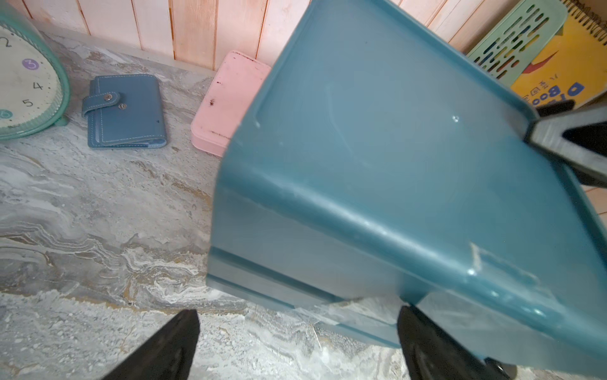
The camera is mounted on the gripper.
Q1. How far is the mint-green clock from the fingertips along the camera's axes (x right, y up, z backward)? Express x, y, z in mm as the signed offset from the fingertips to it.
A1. [-256, 152, -120]

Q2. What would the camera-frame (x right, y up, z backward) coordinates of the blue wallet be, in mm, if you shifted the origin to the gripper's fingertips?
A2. [-222, 158, -174]

